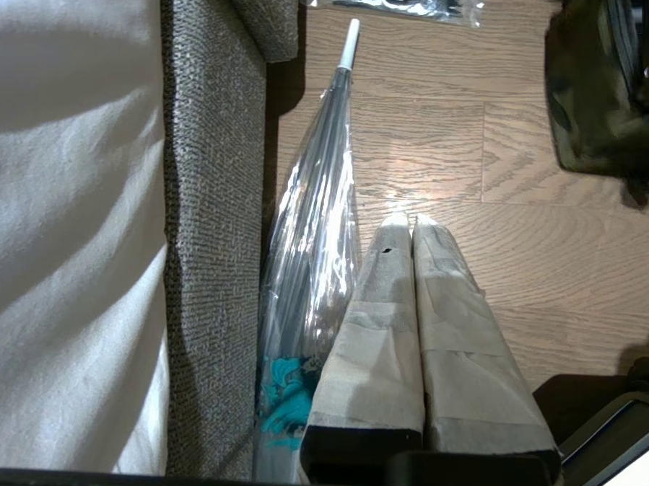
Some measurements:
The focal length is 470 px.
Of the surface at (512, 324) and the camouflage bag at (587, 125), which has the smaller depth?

The nearer one is the camouflage bag at (587, 125).

